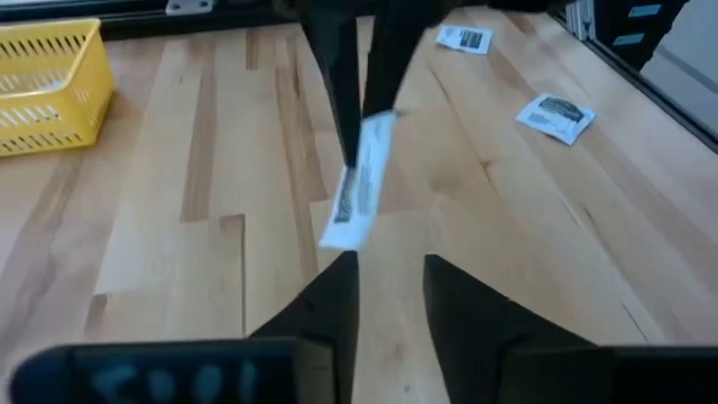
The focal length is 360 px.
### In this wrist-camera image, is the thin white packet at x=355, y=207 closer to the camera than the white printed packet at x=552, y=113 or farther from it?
closer

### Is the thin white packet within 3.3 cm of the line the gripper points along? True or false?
True.

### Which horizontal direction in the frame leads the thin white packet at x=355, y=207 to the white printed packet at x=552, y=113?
right

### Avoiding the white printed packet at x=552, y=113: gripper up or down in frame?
down

